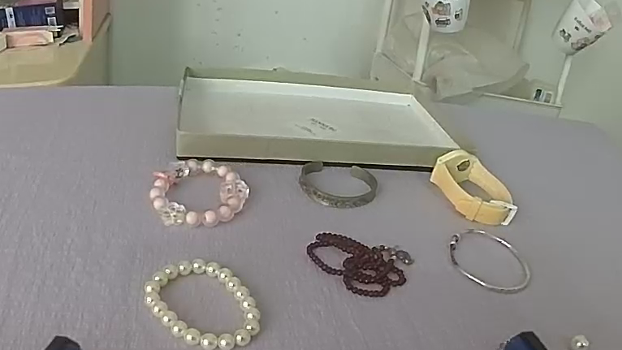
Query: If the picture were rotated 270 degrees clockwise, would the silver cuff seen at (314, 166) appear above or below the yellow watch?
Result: Below.
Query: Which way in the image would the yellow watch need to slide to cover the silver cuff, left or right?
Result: Left.
